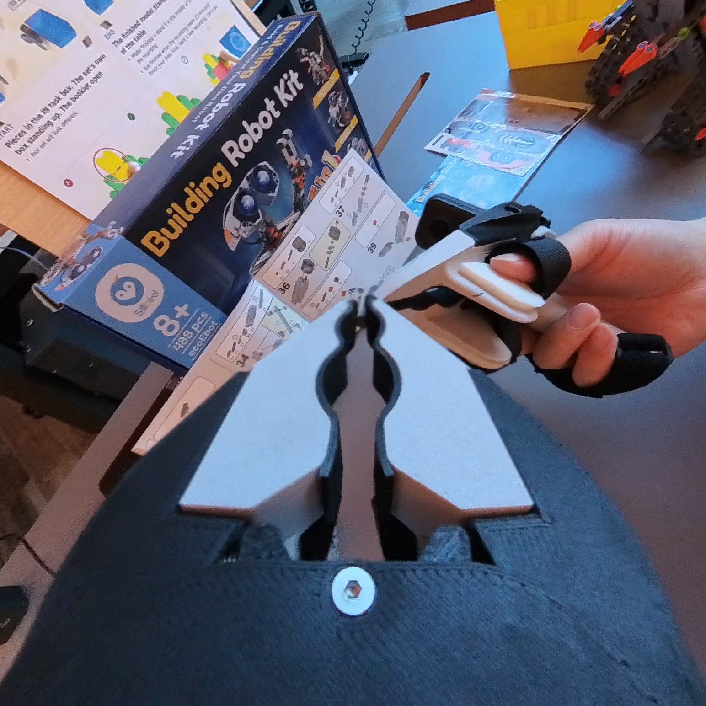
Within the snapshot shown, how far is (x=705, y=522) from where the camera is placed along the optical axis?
0.233m

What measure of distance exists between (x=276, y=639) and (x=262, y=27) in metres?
0.552

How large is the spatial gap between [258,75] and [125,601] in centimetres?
35.4

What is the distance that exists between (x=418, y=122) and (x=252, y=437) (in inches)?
24.24

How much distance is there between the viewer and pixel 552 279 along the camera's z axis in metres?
0.171

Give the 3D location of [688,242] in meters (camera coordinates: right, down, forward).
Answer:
(0.169, -0.057, 0.177)

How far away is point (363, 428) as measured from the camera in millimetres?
364

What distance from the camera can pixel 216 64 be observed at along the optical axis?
379 millimetres

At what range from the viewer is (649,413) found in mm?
270

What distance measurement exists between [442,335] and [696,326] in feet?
0.429

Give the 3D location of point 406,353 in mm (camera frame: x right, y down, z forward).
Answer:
(15, 0, 102)

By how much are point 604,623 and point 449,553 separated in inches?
0.84

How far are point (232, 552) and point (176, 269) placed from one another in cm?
28.2

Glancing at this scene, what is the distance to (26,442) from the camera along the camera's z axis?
75.28 inches

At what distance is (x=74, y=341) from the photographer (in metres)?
1.359

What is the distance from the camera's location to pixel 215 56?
1.242 feet

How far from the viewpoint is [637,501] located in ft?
0.827

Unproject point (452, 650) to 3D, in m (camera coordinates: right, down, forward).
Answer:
(0.012, 0.036, 0.046)
